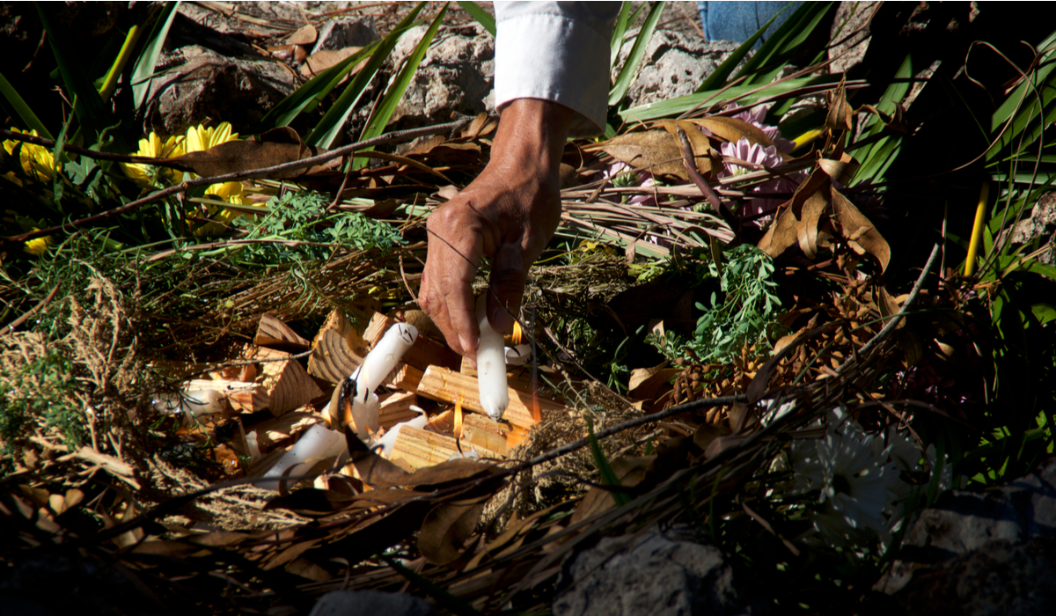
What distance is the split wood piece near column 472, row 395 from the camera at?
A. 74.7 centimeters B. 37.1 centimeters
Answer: B
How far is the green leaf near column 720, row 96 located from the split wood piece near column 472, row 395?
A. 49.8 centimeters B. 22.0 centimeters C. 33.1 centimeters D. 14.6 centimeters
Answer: C
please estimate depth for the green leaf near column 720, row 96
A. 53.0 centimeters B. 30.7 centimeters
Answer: A
